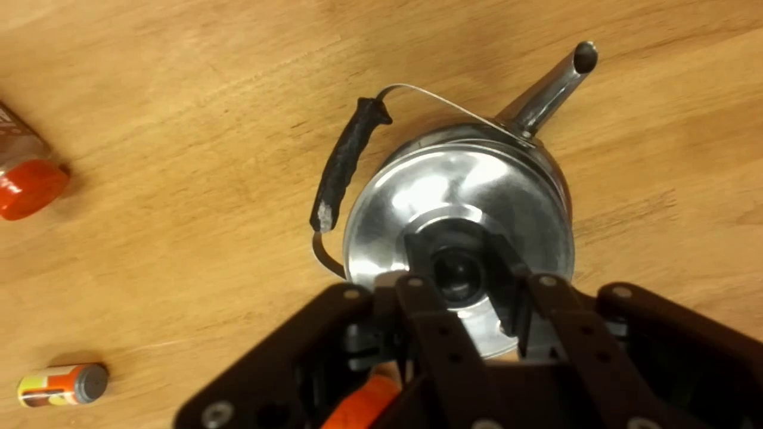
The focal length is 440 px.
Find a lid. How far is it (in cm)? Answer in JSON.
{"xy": [456, 180], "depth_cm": 17.5}
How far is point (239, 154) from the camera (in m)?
0.29
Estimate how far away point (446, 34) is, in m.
0.26
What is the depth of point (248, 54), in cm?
27.3
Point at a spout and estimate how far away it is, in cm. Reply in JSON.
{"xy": [570, 73], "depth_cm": 17.0}
